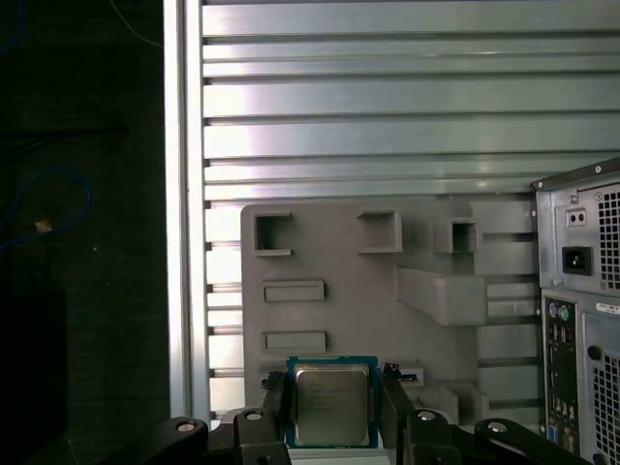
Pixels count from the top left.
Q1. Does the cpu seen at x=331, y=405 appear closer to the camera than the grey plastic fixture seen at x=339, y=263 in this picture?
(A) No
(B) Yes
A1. B

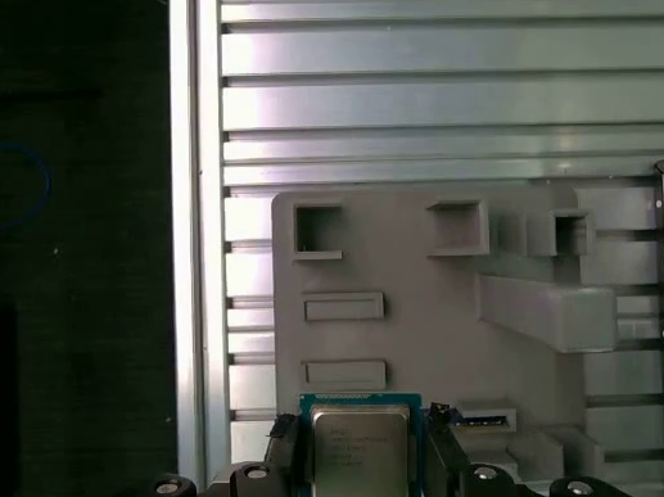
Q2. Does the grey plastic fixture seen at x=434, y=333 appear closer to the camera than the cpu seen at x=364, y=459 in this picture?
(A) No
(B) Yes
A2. A

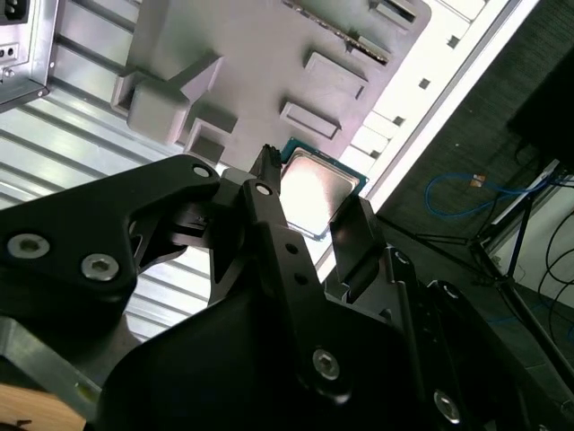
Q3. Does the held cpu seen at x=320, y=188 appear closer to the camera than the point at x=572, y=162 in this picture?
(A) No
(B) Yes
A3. B

